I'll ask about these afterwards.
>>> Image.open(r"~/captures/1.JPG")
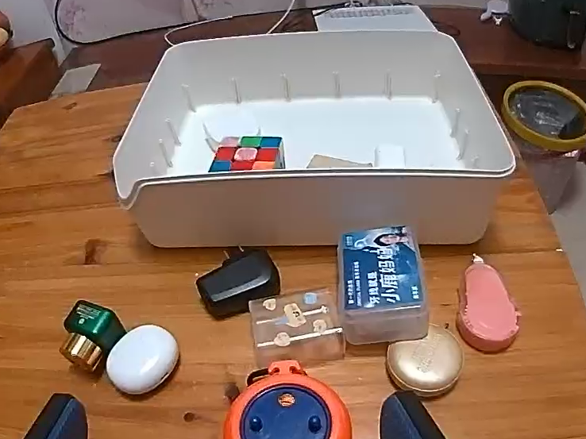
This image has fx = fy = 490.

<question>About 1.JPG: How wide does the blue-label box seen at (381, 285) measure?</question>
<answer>Close to 5.7 cm.</answer>
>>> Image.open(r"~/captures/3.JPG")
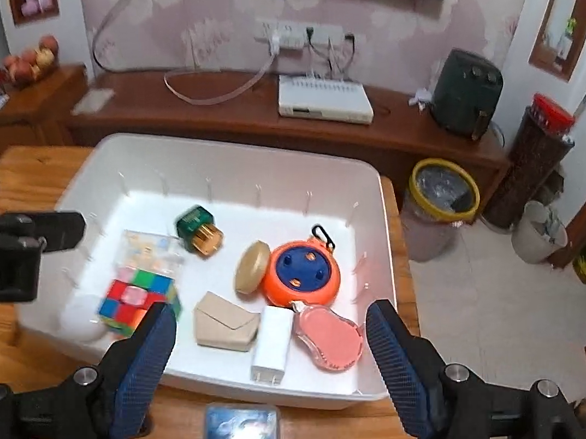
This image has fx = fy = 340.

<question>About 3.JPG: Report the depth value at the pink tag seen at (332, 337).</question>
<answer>27.4 cm.</answer>
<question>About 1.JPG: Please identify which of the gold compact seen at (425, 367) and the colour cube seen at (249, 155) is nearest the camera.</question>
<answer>The gold compact, by the look of it.</answer>
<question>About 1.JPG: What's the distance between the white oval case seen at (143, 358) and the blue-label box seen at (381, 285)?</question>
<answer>Approximately 16.7 cm.</answer>
